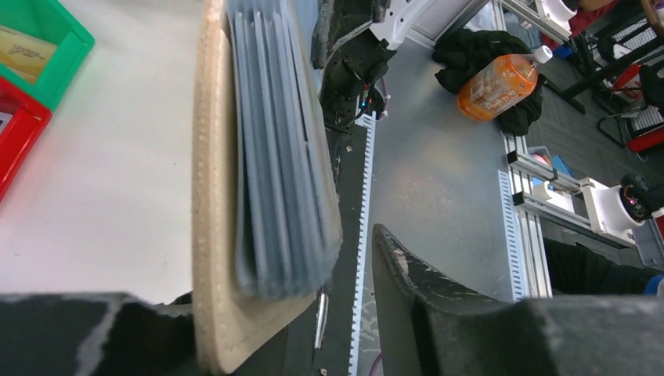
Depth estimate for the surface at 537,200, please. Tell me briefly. Along the camera's viewing axis, the surface at 537,200 is 30.3 inches out.
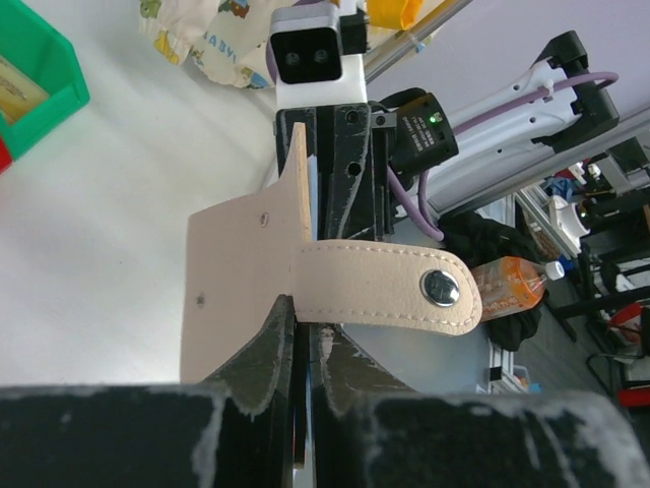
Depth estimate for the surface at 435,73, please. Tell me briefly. Along the camera's viewing axis, the surface at 435,73 is 31.3 inches out.
